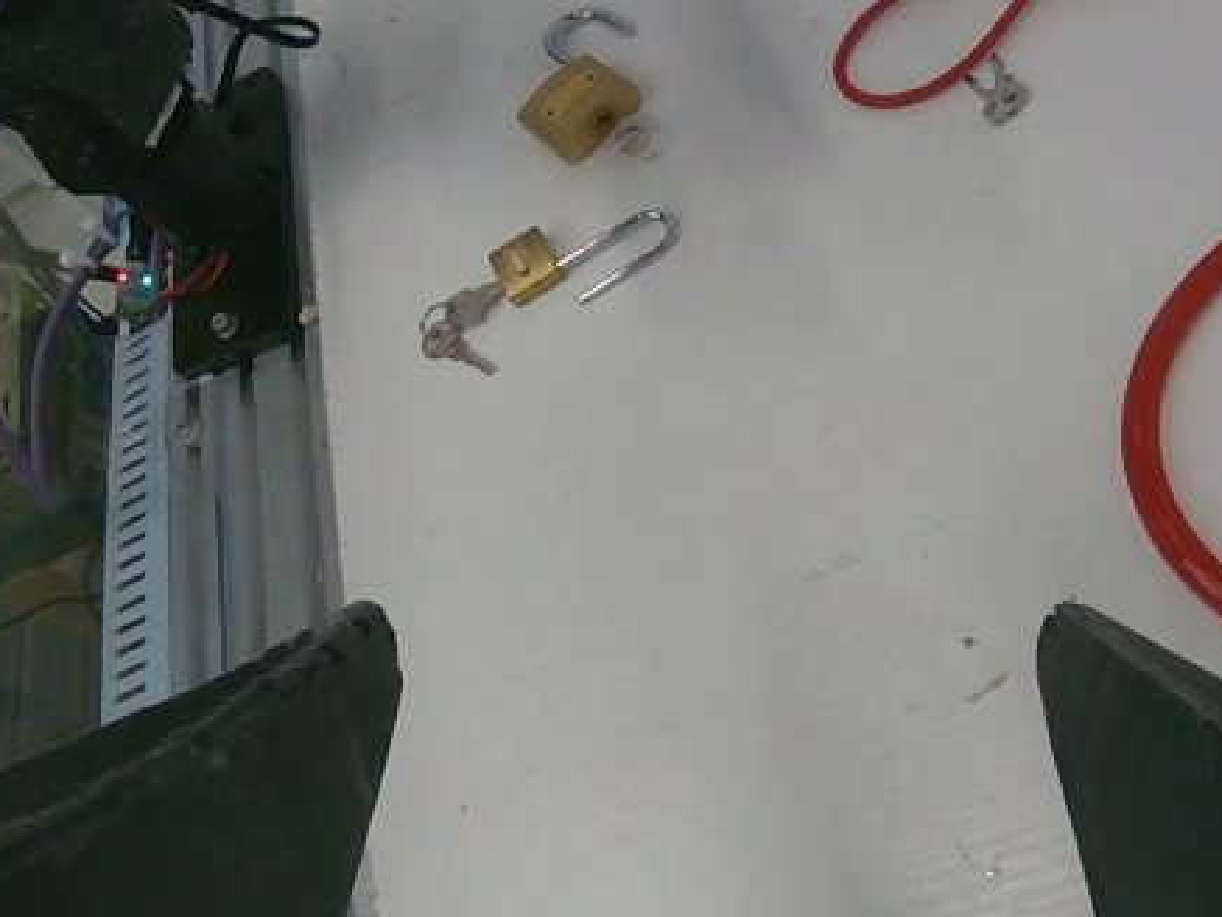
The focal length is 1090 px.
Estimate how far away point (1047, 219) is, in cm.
41.7
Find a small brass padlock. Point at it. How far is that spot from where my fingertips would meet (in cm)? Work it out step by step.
Where the fingertips would meet: pixel (720, 629), depth ≈ 14.9 cm
Small brass padlock: pixel (588, 107), depth ≈ 50.2 cm
Ahead = object depth − fingertip depth = 50.2 − 14.9 = 35.3 cm
Right of the fingertips ≈ -6.5 cm
Down from the fingertips ≈ -19.9 cm
Distance = √(ahead² + right² + down²) = √(35.3² + (-6.5)² + (-19.9)²) = 41.0 cm
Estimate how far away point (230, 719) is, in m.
0.10
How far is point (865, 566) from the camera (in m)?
0.38
